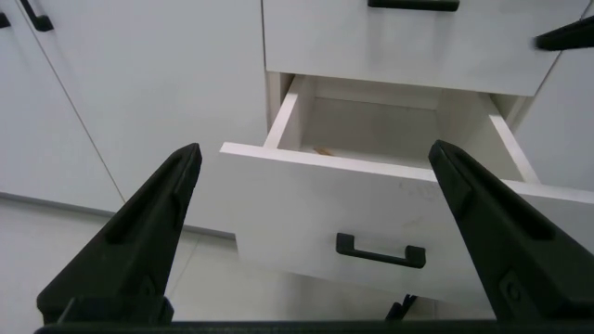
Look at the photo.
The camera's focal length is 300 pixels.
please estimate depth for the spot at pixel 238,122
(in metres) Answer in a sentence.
The depth is 0.522 m.
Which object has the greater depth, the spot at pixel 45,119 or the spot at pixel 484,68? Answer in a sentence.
The spot at pixel 45,119 is further.
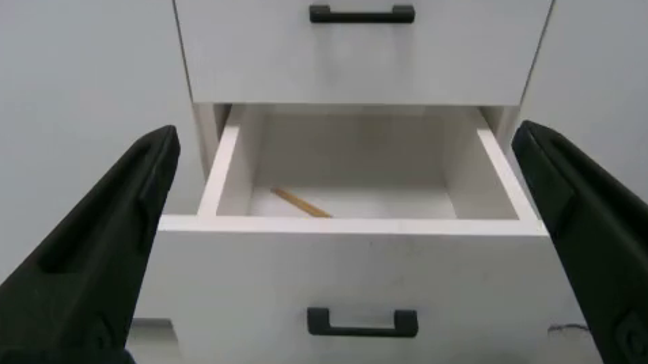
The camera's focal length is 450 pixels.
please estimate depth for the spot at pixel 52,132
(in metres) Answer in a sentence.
The depth is 0.524 m.
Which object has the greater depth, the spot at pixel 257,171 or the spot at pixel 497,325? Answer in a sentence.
The spot at pixel 257,171 is further.
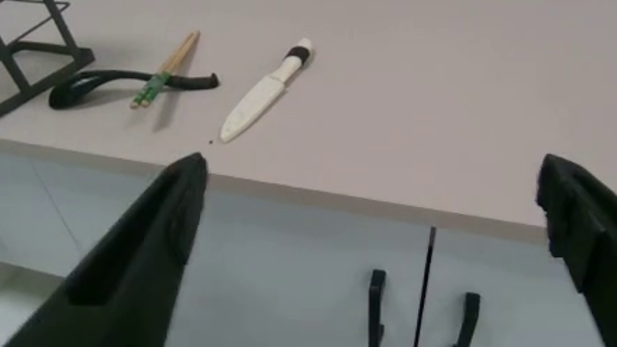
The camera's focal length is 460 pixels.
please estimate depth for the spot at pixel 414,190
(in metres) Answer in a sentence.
The depth is 0.346 m.
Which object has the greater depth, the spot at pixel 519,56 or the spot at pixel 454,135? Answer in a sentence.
The spot at pixel 519,56 is further.
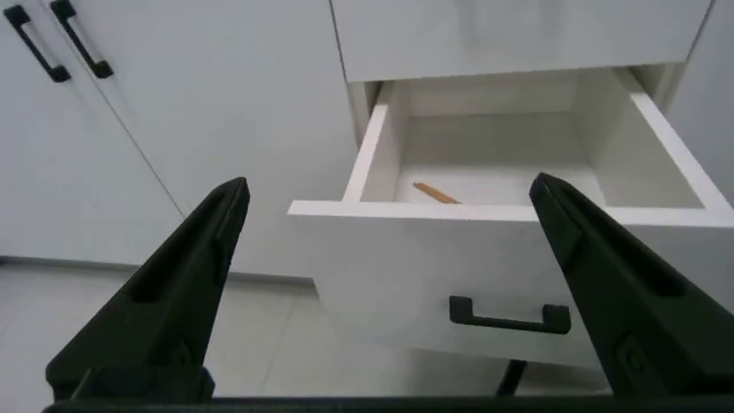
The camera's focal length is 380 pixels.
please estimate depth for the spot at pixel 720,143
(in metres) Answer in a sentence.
The depth is 0.448 m.
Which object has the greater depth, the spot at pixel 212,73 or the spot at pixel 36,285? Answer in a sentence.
The spot at pixel 36,285 is further.
